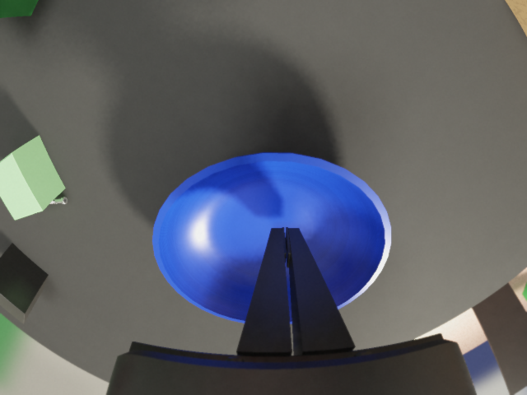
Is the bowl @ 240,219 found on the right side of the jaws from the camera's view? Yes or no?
no

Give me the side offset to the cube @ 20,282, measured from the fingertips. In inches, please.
9.2 inches to the left

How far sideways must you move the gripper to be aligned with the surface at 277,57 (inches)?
0.2 inches to the left

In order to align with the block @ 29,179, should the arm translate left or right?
left

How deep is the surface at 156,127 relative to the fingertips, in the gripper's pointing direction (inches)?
about 0.4 inches

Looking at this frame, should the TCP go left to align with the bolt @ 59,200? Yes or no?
yes

